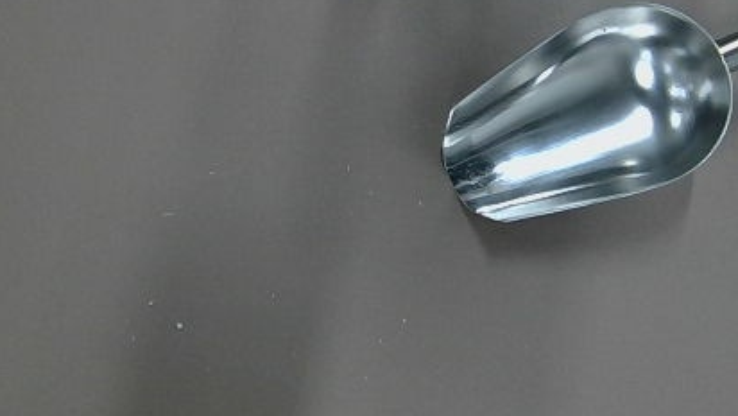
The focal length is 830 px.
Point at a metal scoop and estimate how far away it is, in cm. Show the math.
Pixel: (611, 112)
Opposite edges: (652, 5), (692, 169)
Apparent size = √((692 - 652)² + (169 - 5)²) = 169 px
True size ≈ 8.8 cm
Distance from the camera = focal length · true size / apparent size = 830 · 8.8 / 169 = 43.2 cm
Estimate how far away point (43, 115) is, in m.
0.461
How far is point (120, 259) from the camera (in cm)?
44.4
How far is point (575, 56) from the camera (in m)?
0.436
